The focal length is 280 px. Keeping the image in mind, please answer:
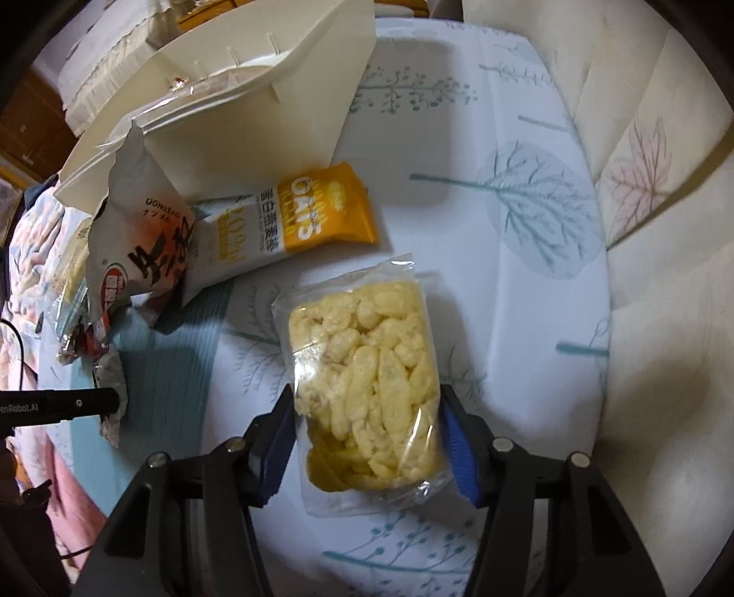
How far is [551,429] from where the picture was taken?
12.4 centimetres

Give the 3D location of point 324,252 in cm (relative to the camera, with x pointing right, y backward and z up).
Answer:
(-2.6, -16.0, 3.7)

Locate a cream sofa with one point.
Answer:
(665, 230)

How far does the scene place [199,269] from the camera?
0.503 ft

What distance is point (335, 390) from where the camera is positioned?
10.0 cm

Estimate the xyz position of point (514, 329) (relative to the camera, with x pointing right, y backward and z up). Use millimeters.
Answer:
(79, -138, -7)

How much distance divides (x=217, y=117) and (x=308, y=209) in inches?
2.87

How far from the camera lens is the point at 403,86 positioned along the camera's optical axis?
0.18 meters

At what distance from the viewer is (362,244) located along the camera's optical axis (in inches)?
6.20

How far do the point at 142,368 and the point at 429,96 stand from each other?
0.32 m

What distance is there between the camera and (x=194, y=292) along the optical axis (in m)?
0.16

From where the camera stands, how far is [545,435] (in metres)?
0.12

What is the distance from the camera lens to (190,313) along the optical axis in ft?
0.55

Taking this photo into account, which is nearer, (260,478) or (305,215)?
(260,478)

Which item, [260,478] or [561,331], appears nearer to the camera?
[260,478]

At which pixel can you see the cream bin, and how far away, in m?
[257,115], 0.094 m

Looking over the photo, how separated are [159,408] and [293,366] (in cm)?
14.3

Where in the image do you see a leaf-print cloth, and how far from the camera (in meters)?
[528,207], 0.149 meters

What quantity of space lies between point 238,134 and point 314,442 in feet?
0.46

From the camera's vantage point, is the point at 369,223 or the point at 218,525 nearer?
the point at 218,525

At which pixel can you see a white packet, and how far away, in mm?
(138, 248), 108 mm
